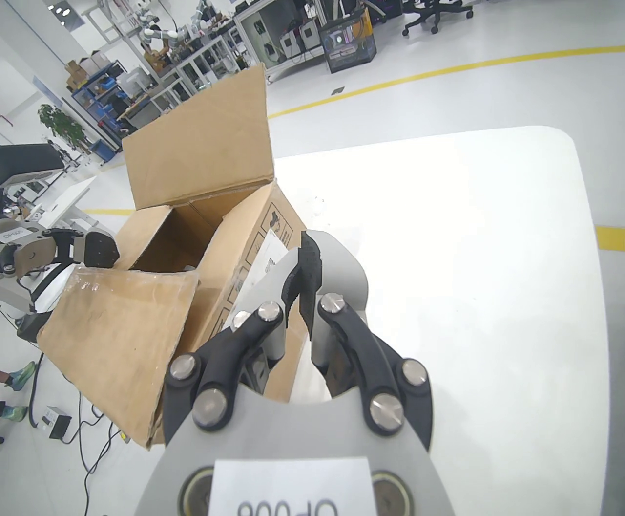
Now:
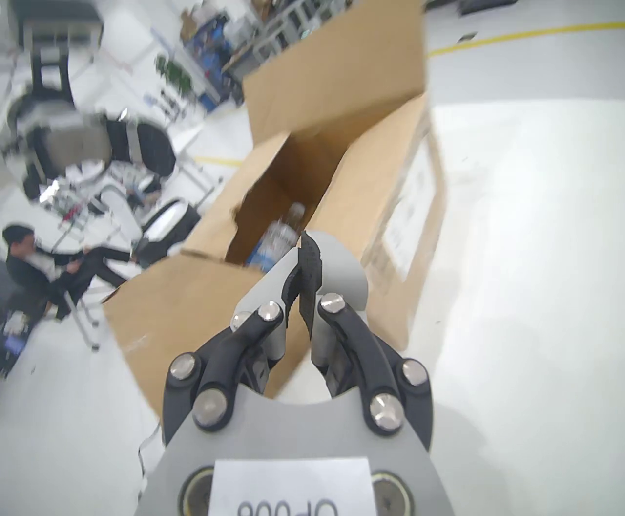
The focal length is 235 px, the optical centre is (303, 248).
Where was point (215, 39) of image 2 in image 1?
[108, 89]
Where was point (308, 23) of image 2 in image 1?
[204, 77]
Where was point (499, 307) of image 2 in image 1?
hidden
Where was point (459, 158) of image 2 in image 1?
[314, 196]
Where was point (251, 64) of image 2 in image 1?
[149, 114]
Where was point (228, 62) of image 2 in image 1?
[124, 111]
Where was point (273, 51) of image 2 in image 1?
[172, 101]
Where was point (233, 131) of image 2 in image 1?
hidden
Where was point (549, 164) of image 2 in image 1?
[371, 195]
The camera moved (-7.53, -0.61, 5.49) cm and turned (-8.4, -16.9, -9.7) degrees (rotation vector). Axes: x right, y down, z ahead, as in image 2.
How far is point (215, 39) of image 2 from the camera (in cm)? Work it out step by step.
Same point in image 1: (108, 89)
Lens distortion: too large to triangulate
Depth by eye ≈ 462.7 cm
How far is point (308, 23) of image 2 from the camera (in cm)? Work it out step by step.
Same point in image 1: (204, 77)
Lens distortion: too large to triangulate
Depth by eye ≈ 389.8 cm
